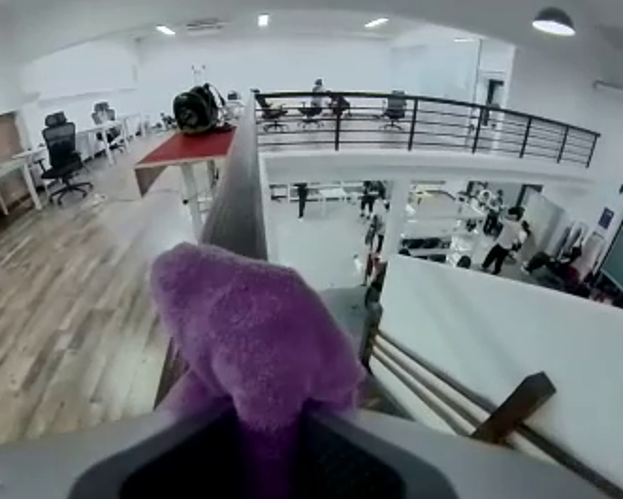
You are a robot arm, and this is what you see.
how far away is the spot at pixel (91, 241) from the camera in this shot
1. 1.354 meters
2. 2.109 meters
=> 2
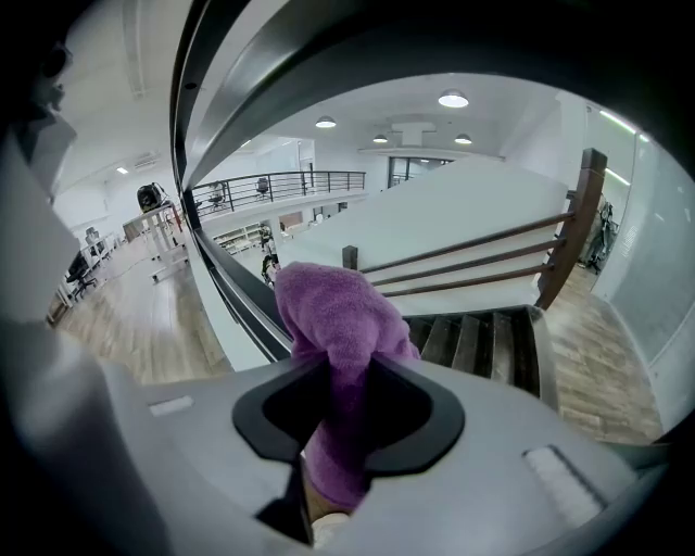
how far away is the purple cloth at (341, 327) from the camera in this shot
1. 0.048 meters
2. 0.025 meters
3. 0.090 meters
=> 3
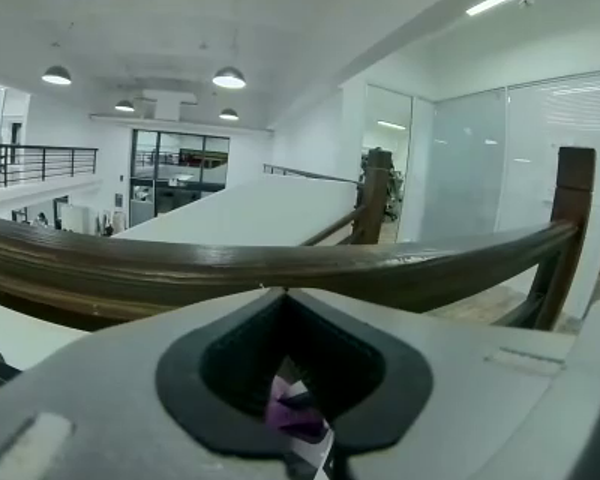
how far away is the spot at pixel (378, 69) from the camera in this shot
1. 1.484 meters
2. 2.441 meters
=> 2
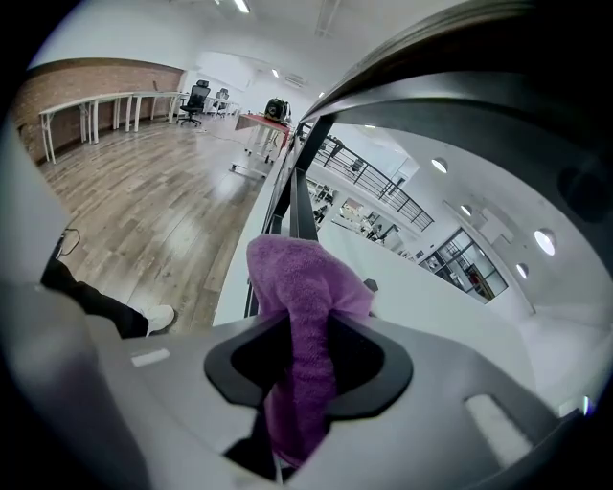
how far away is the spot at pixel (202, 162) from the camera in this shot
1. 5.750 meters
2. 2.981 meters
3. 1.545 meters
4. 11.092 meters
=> 3
